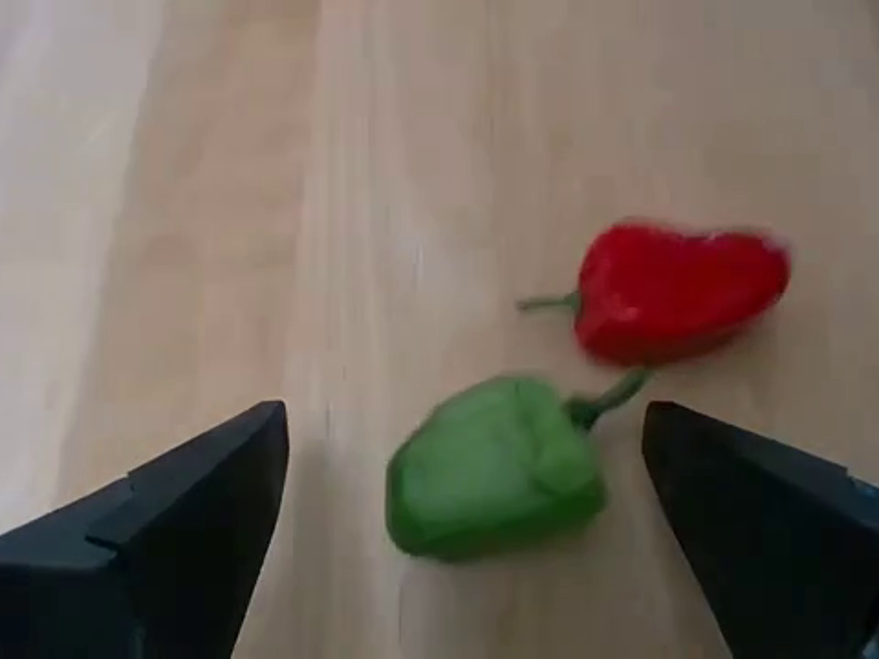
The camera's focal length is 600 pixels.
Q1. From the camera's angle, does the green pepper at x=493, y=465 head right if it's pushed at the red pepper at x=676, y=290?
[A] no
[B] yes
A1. B

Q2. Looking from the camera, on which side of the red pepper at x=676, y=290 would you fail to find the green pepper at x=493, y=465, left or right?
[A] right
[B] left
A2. A

